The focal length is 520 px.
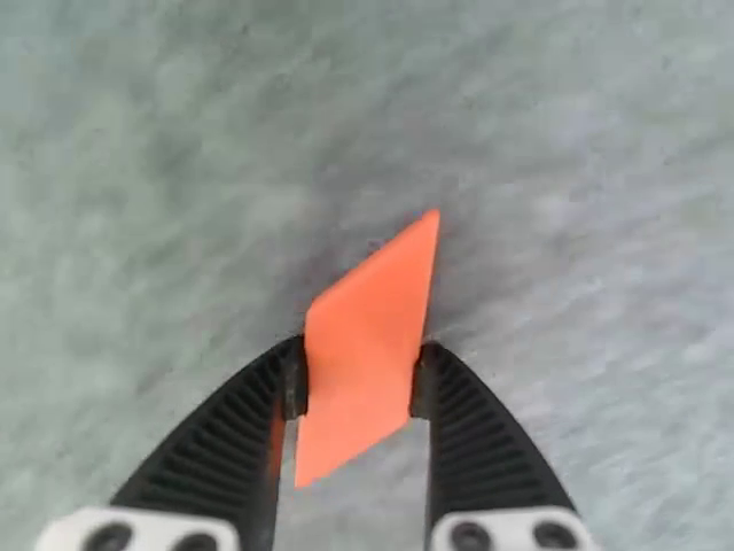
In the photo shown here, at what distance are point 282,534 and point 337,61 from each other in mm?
124

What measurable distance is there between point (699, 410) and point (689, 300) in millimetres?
30

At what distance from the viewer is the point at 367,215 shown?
11.4 centimetres

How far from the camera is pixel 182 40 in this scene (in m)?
0.104

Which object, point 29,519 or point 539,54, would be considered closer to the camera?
point 539,54

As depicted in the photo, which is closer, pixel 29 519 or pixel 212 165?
pixel 212 165

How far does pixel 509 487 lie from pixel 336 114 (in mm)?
78

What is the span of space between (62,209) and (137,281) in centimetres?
2.2

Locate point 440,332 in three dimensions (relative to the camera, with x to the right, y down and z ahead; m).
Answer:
(0.015, 0.013, 0.123)

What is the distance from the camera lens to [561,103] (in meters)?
0.106

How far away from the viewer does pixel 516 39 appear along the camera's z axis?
102 millimetres

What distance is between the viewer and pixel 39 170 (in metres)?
0.113

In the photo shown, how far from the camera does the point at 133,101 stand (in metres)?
0.108

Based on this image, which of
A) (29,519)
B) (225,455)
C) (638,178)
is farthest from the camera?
(29,519)

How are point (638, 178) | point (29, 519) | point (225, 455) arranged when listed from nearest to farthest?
1. point (225, 455)
2. point (638, 178)
3. point (29, 519)

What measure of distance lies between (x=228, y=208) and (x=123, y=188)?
0.91 inches

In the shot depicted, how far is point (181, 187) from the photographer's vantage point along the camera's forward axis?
0.371 ft

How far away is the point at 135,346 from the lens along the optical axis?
0.126m

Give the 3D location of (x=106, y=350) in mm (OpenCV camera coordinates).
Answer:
(-66, 18, 127)

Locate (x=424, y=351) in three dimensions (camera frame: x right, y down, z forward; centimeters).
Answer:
(1.1, 1.7, 11.8)

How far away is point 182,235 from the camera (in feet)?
0.383

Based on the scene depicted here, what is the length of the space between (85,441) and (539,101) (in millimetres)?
138

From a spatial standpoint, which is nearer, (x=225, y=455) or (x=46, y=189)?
(x=225, y=455)
